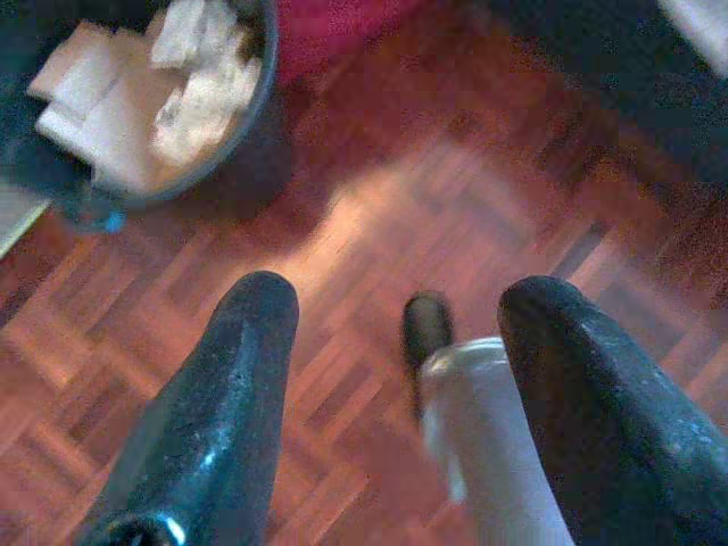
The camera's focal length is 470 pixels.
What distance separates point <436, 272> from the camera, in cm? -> 65.0 centimetres
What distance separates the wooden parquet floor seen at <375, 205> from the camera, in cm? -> 66.1 centimetres
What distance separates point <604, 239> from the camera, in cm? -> 65.5 centimetres
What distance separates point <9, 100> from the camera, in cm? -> 45.2 centimetres
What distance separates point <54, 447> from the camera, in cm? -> 63.2 centimetres
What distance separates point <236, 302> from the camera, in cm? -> 8.2 centimetres
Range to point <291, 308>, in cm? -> 9.3 centimetres
